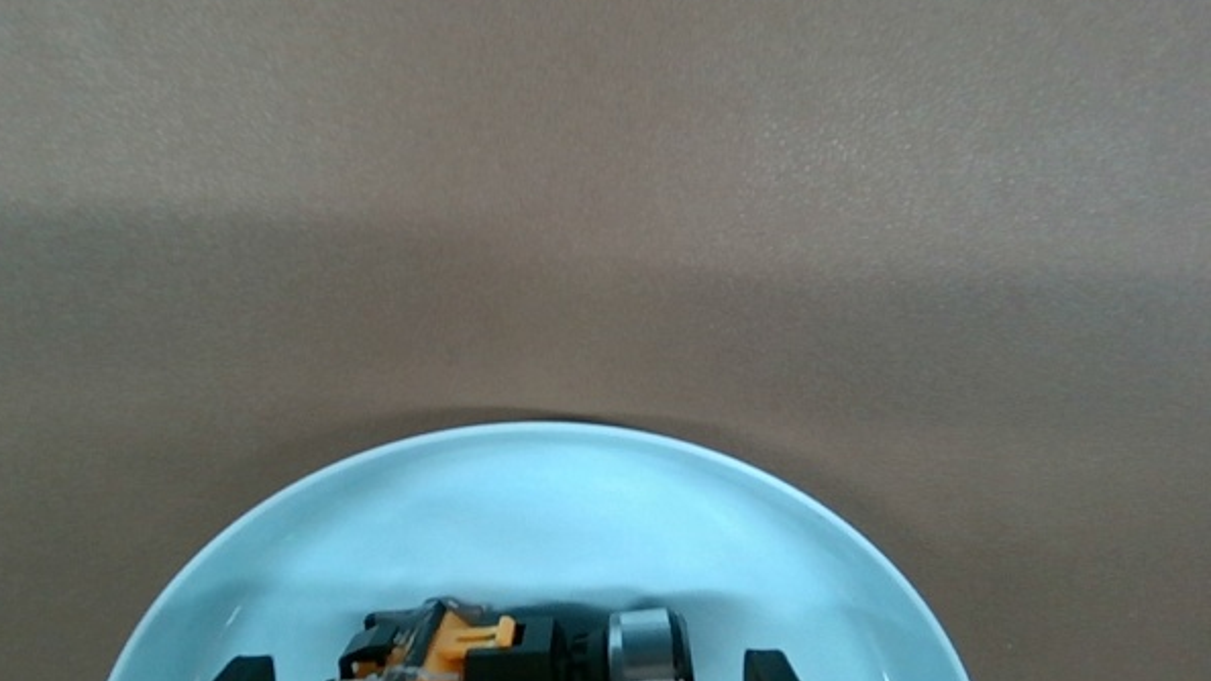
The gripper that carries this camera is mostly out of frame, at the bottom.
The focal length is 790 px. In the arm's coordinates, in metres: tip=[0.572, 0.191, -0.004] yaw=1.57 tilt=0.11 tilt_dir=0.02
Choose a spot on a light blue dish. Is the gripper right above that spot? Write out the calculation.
Light blue dish: pixel (510, 512)
Where the gripper would land: (516, 668)
Error right in the picture ≈ 0.000 m
Error up in the picture ≈ 0.034 m
Picture right, in the arm's axes = (cos(yaw), sin(yaw)) = (cos(1.57), sin(1.57)) = (0.001, 1.000)
Picture up, in the arm's axes = (-sin(yaw), cos(yaw)) = (-1.000, 0.001)
Move = error right · picture right + error up · picture up = 0.000 · (0.001, 1.000) + 0.034 · (-1.000, 0.001) = (-0.034, 0.000) m
Goal = tip + move = (0.572, 0.191) + (-0.034, 0.000) = (0.538, 0.191) m
Distance to move = √((-0.034)² + 0.000²) = 0.034 m
Lined up (within 0.02 m)? 0.034 ≥ 0.02, so no
